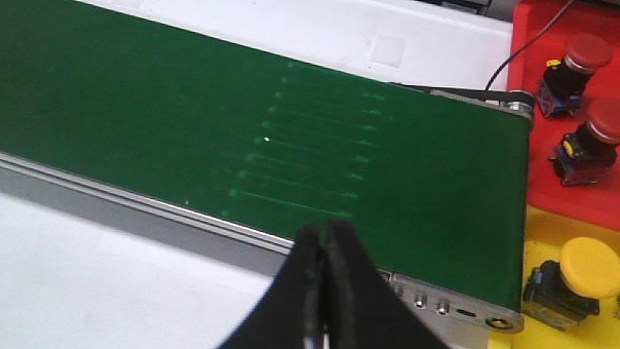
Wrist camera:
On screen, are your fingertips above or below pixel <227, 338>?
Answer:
In the picture, the fingertips are above pixel <227, 338>.
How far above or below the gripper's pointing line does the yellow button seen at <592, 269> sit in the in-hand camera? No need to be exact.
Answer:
In the gripper's frame, the yellow button seen at <592, 269> sits relative to its pointing line, up or down, at 116 mm down.
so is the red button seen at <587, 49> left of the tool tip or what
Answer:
no
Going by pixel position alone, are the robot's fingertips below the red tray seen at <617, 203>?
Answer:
Yes.
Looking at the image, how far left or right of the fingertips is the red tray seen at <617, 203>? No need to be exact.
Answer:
To line the gripper up with the red tray seen at <617, 203>, it needs to move 237 mm right.
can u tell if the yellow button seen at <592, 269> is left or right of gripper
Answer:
To reach the yellow button seen at <592, 269>, the hand has to go right.
